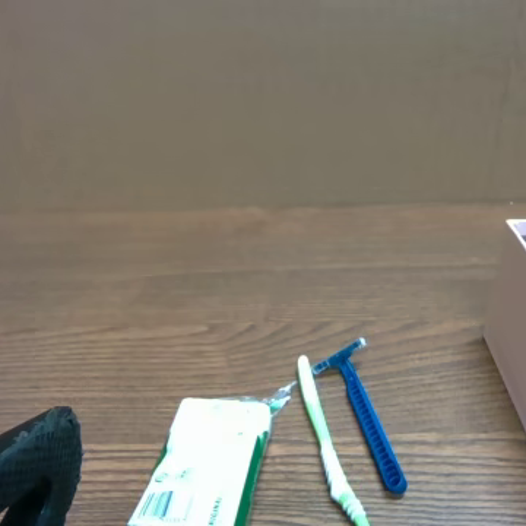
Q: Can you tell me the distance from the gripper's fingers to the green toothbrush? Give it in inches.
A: The gap from the gripper tips to the green toothbrush is around 7.3 inches.
